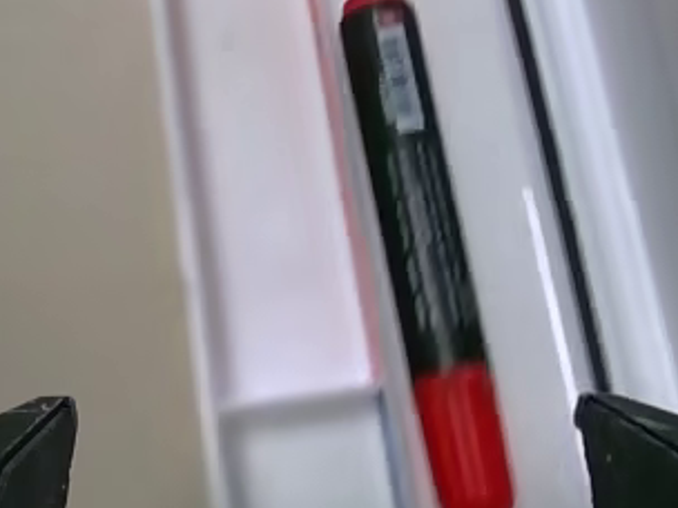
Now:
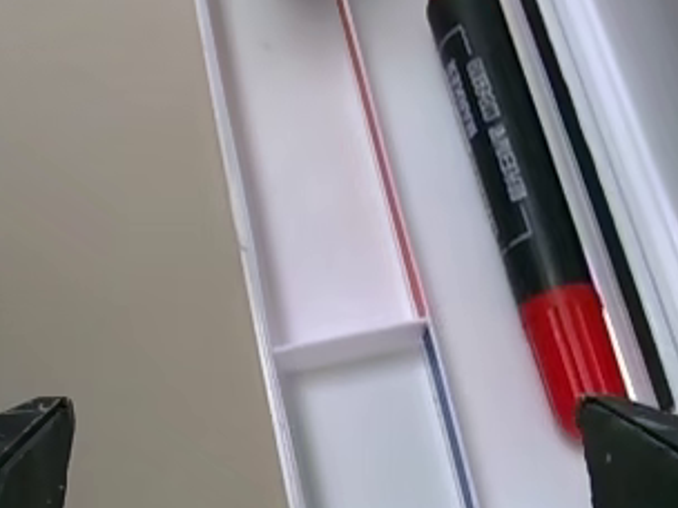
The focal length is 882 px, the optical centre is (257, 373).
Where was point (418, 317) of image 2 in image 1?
[372, 379]
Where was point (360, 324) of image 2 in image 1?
[310, 374]
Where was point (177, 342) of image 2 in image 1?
[110, 375]
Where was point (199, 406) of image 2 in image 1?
[131, 450]
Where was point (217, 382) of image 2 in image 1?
[152, 424]
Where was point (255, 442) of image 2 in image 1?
[190, 494]
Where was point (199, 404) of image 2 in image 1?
[131, 448]
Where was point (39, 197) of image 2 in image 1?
out of view
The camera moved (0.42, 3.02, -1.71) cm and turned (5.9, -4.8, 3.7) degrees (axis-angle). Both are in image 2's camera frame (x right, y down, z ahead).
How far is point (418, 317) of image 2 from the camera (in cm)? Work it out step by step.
Match in image 1: (372, 379)
Lens distortion: small
Without the rotation = (372, 379) rotated by (-5.9, 4.8, -3.7) degrees = (452, 461)
Parallax in y = 461 − 317 = 144 px
Pixels from centre = 461 − 373 = 88 px
Depth = (focal length × move down − pixels from centre × move ahead) ÷ parallax = (882 × 3.02 − 88 × (-1.71)) ÷ 144 = (2663.64 − (-150.48)) ÷ 144 = 2814.12 ÷ 144 = 19.5 cm
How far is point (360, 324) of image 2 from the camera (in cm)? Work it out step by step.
Match in image 1: (310, 374)
Lens distortion: small
Without the rotation = (310, 374) rotated by (-5.9, 4.8, -3.7) degrees = (388, 460)
Parallax in y = 460 − 324 = 136 px
Pixels from centre = 460 − 373 = 87 px
Depth = (focal length × move down − pixels from centre × move ahead) ÷ parallax = (882 × 3.02 − 87 × (-1.71)) ÷ 136 = (2663.64 − (-148.77)) ÷ 136 = 2812.41 ÷ 136 = 20.7 cm
